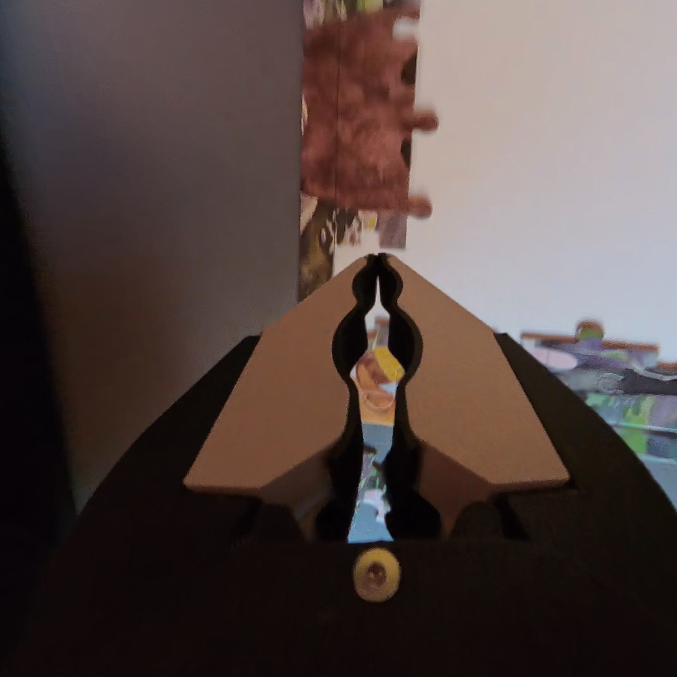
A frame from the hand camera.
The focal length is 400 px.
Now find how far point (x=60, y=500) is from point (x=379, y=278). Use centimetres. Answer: 23
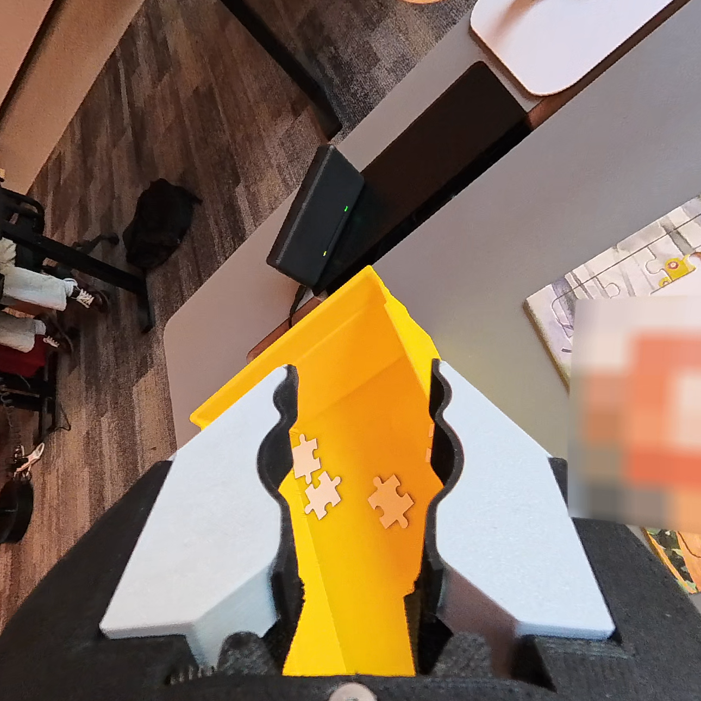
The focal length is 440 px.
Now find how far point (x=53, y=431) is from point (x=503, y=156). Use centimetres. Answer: 303
